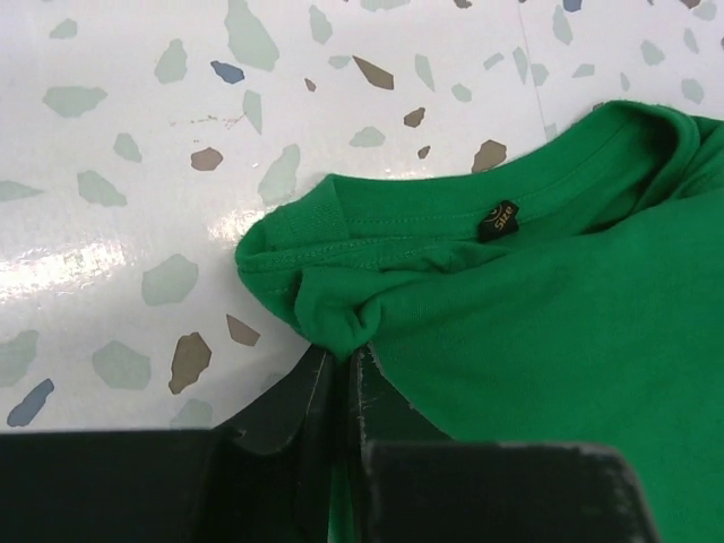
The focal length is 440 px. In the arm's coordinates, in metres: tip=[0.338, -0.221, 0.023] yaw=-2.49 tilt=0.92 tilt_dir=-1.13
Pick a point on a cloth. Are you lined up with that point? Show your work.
Cloth: pixel (341, 318)
Going straight down, the gripper lands at: (345, 347)
Error right in the picture ≈ -0.004 m
Error up in the picture ≈ 0.010 m
Picture right, in the arm's axes = (cos(yaw), sin(yaw)) = (cos(-2.49), sin(-2.49)) = (-0.795, -0.606)
Picture up, in the arm's axes = (-sin(yaw), cos(yaw)) = (0.606, -0.795)
Move = error right · picture right + error up · picture up = -0.004 · (-0.795, -0.606) + 0.010 · (0.606, -0.795) = (0.009, -0.006) m
Goal = tip + move = (0.338, -0.221) + (0.009, -0.006) = (0.347, -0.227) m
Length of the move = √(0.009² + (-0.006)²) = 0.011 m
Lined up (within 0.02 m)? 0.011 < 0.02, so yes
